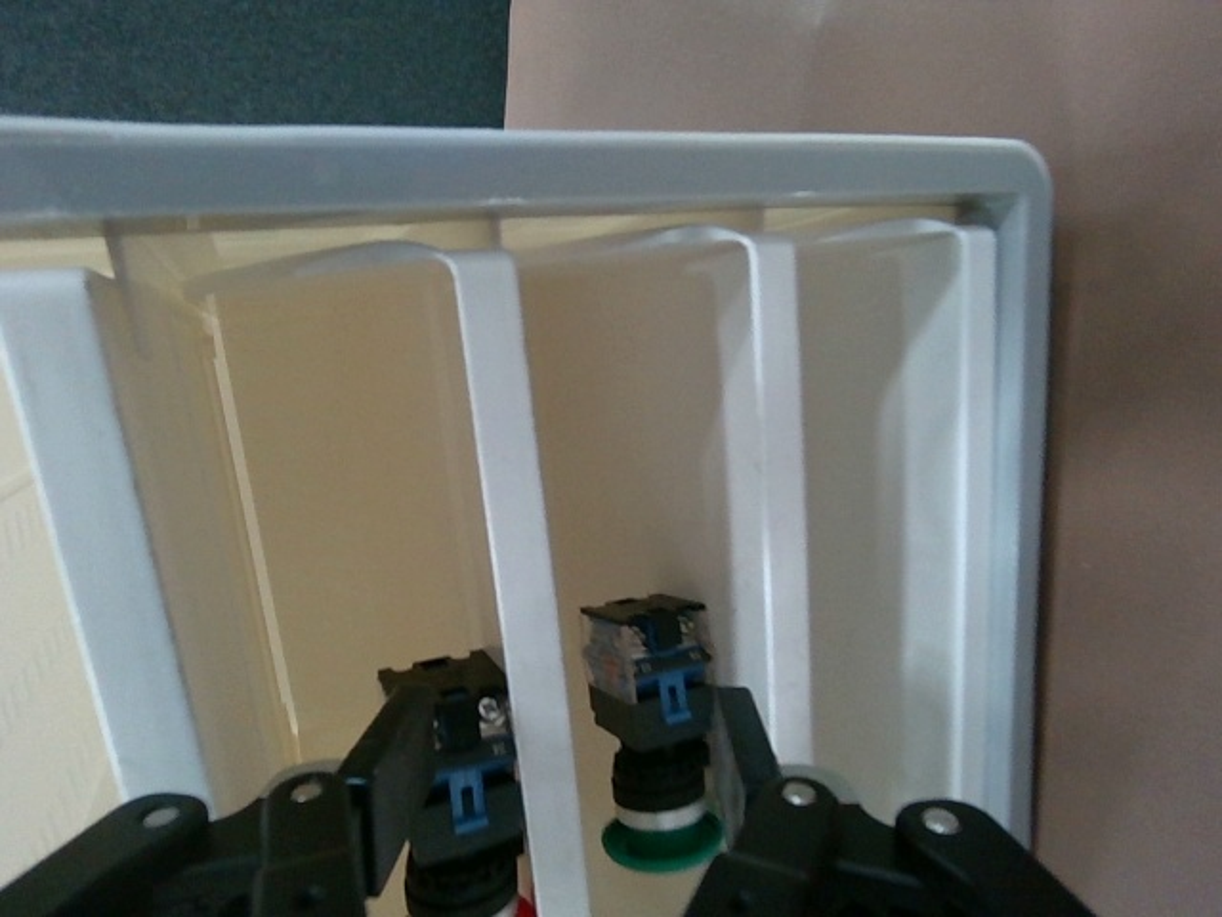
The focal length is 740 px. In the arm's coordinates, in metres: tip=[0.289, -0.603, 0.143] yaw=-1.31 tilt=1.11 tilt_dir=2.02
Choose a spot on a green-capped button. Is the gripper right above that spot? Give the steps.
Green-capped button: pixel (650, 705)
Spot straight below the gripper: (766, 683)
Gap right in the picture ~ -0.036 m
Gap up in the picture ~ -0.022 m
Picture right, in the arm's axes = (cos(yaw), sin(yaw)) = (cos(-1.31), sin(-1.31)) = (0.258, -0.966)
Picture up, in the arm's axes = (-sin(yaw), cos(yaw)) = (0.966, 0.258)
Move = gap right * picture right + gap up * picture up = -0.036 * (0.258, -0.966) + (-0.022) * (0.966, 0.258) = (-0.031, 0.029) m
New position = tip + move = (0.289, -0.603) + (-0.031, 0.029) = (0.258, -0.574) m
Distance to move = sqrt((-0.031)**2 + 0.029**2) = 0.042 m
Lined up (within 0.02 m)? 0.042 >= 0.02, so no
